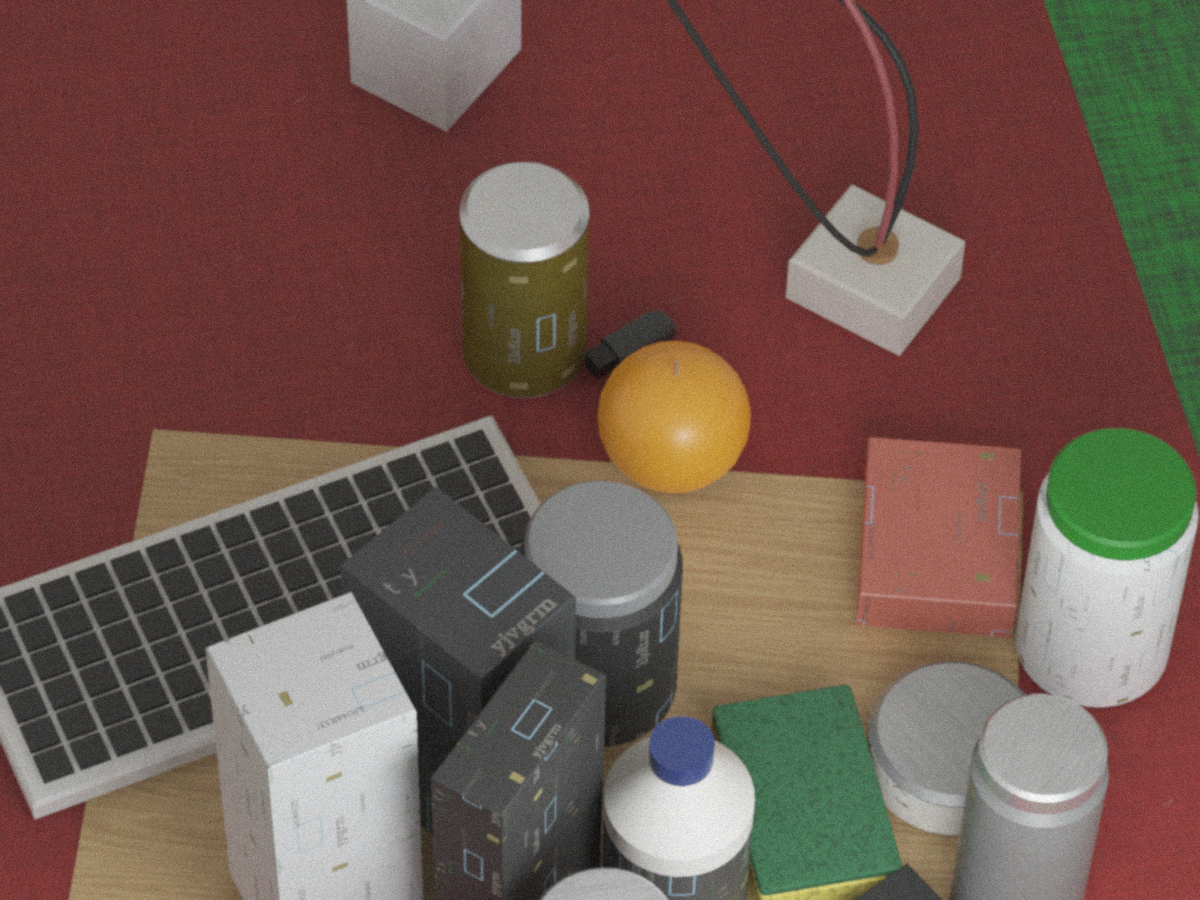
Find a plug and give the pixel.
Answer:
[628,342]

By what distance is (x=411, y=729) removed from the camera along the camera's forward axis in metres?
1.891

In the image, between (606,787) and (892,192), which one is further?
(892,192)

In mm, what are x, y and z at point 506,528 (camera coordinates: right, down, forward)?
(-48, 40, 2162)

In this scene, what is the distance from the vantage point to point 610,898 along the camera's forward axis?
1.896 meters

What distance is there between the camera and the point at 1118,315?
7.457ft

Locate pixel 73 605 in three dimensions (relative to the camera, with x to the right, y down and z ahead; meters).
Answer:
(-0.265, 0.078, 2.133)

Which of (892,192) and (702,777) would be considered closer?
(702,777)

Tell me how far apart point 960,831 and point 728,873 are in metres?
0.112

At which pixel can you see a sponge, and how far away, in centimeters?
(810, 795), 204.7 centimeters

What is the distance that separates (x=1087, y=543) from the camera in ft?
6.614

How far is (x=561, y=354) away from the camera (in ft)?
7.248

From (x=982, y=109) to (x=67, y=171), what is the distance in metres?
0.508

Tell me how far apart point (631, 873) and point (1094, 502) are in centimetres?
30.1

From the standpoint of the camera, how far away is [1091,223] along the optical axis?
231.1cm

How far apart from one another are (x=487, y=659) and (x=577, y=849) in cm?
12.4

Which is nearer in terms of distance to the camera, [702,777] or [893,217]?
[702,777]

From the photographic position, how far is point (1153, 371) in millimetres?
2251

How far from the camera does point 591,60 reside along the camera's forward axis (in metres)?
2.377
